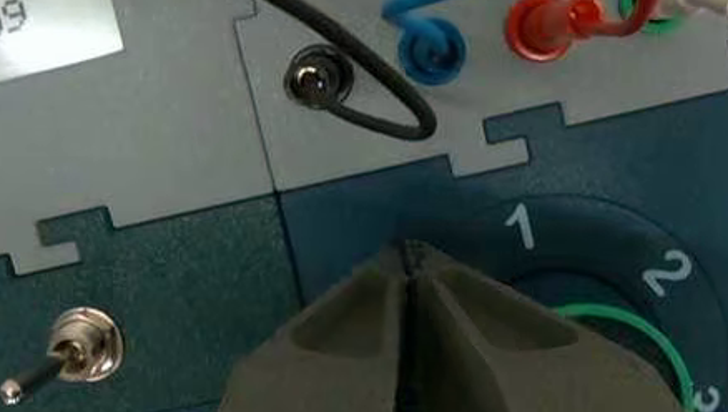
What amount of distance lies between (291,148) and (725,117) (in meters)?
0.090

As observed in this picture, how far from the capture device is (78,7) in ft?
0.478

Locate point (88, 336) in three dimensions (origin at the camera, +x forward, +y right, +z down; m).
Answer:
(0.154, -0.059, 0.028)

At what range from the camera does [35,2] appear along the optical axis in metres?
0.146

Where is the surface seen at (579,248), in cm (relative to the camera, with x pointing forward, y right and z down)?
(15.0, 4.5, 0.9)

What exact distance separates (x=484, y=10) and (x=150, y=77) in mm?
71

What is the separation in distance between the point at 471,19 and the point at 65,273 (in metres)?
0.103

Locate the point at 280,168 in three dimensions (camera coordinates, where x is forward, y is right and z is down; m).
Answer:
(0.150, -0.018, -0.008)

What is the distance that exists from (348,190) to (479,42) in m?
0.041

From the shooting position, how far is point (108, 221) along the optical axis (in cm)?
15.5

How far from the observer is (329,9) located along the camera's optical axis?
143mm

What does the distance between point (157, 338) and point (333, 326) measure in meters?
0.075

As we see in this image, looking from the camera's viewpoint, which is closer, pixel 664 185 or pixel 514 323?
pixel 514 323

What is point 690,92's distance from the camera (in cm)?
14.3

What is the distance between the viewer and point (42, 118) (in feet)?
0.493

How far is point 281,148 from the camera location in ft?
0.490

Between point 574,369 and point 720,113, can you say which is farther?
point 720,113

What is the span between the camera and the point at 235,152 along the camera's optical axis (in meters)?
0.150

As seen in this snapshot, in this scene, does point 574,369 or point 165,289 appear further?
point 165,289

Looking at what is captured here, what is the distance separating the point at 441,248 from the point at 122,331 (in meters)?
0.072

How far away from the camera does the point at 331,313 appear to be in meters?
0.101
